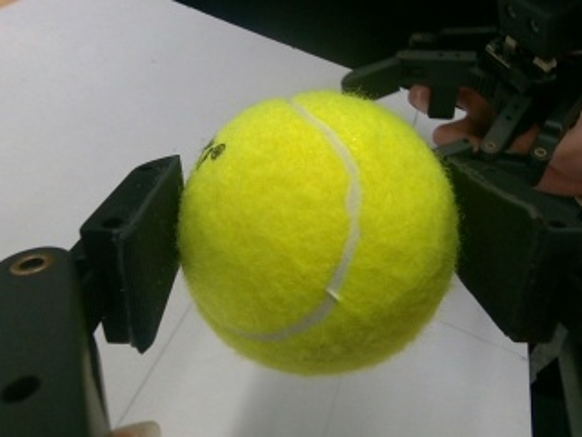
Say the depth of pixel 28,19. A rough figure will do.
Roughly 36 cm.
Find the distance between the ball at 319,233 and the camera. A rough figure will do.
Roughly 8 cm.
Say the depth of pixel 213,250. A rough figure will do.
Roughly 8 cm.
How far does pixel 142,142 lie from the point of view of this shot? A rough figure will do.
Roughly 29 cm.
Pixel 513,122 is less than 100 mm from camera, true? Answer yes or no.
No.
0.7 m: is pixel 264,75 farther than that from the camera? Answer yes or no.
No.
